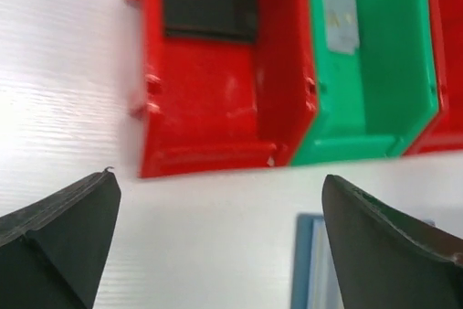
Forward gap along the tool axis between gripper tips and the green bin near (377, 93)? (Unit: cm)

18.8 cm

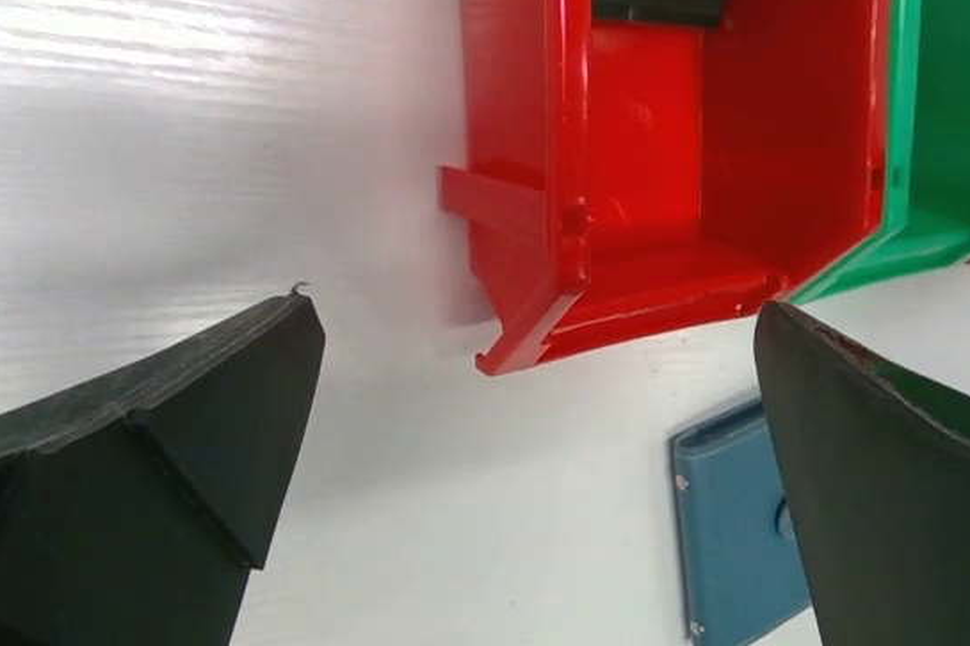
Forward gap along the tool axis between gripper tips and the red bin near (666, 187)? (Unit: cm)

11.7 cm

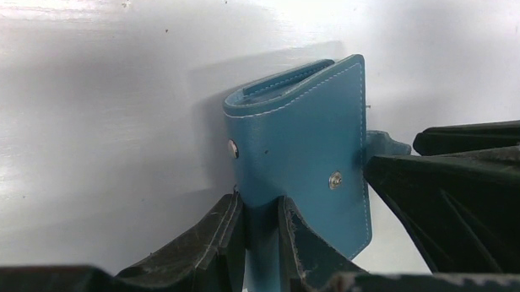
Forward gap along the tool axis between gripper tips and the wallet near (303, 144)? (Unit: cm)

1.2 cm

